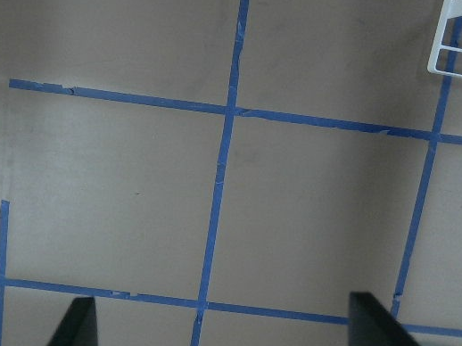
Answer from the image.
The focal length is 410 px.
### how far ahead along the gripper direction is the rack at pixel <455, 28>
about 0.313 m

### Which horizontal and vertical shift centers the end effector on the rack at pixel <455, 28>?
right: 0.279 m, up: 0.162 m

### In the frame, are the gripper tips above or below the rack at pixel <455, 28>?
below

